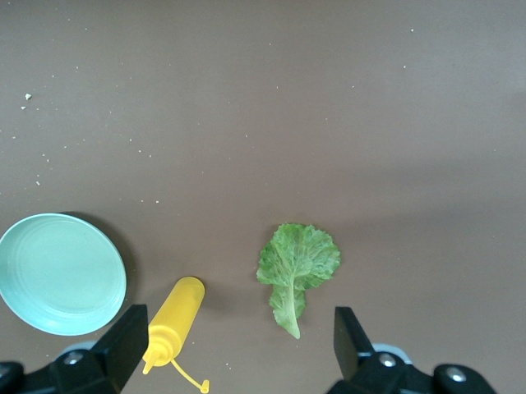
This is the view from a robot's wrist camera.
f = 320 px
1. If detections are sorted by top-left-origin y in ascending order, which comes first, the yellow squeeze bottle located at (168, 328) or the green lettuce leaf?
the green lettuce leaf
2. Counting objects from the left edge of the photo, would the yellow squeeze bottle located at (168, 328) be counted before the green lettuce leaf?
yes
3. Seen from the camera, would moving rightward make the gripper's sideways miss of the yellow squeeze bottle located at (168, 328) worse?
yes
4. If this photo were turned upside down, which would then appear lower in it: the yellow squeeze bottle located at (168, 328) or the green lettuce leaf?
the green lettuce leaf
